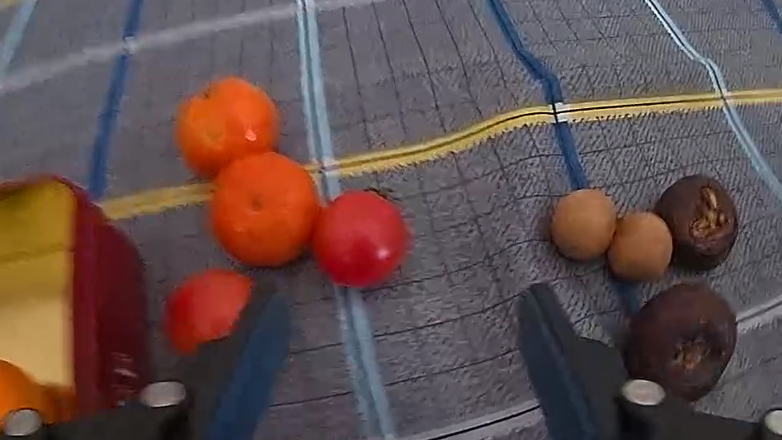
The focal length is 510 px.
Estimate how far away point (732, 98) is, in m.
0.21
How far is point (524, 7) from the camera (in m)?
0.24
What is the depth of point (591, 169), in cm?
18.5
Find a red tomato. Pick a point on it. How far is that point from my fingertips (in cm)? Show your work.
Where the fingertips would meet: pixel (404, 296), depth: about 13.1 cm
Red tomato: pixel (360, 237), depth: about 14.2 cm
Ahead = object depth - fingertip depth = 14.2 - 13.1 = 1.1 cm
Right of the fingertips: about -1.2 cm
Down from the fingertips: about -1.4 cm
Distance = sqrt(ahead^2 + right^2 + down^2) = sqrt(1.1^2 + (-1.2)^2 + (-1.4)^2) = 2.1 cm
